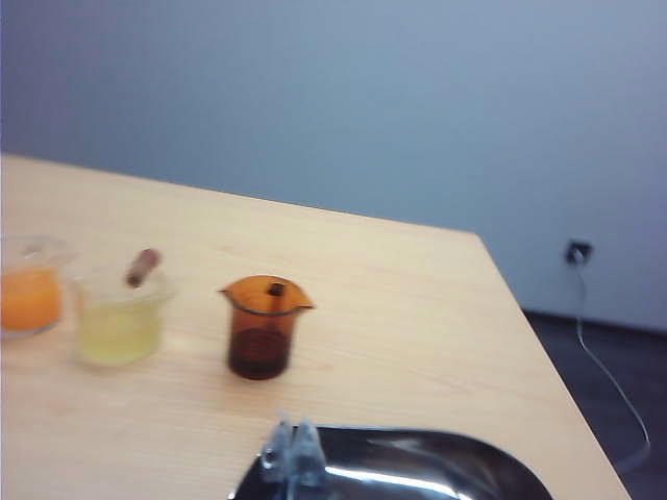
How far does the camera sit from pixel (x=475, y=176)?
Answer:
That's 72.2 in.
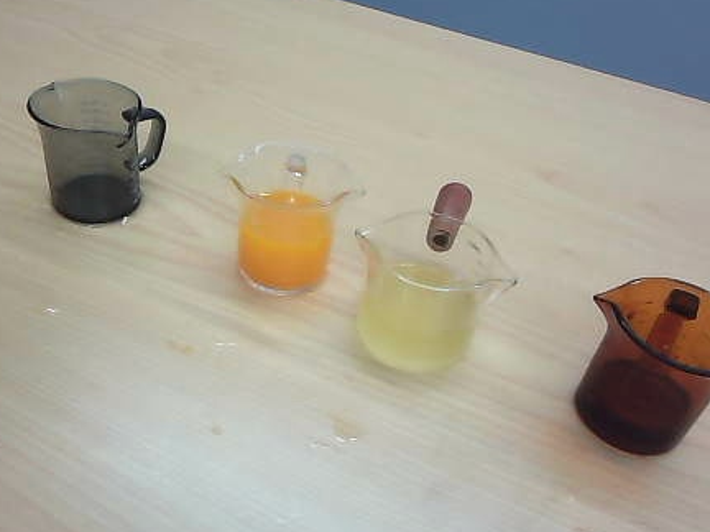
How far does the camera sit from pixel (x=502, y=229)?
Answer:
That's 18.5 in.
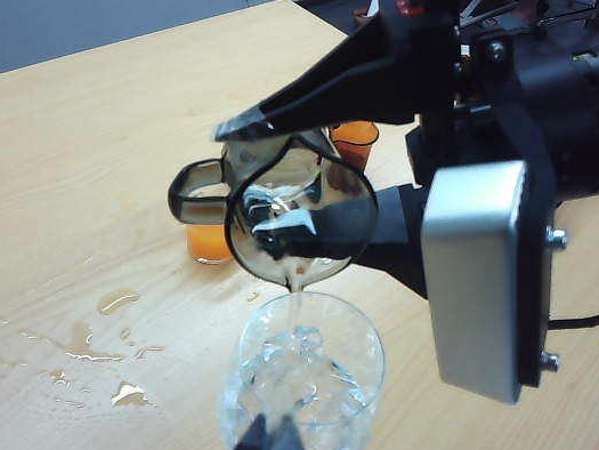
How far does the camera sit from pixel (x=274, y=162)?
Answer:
That's 7.9 in.
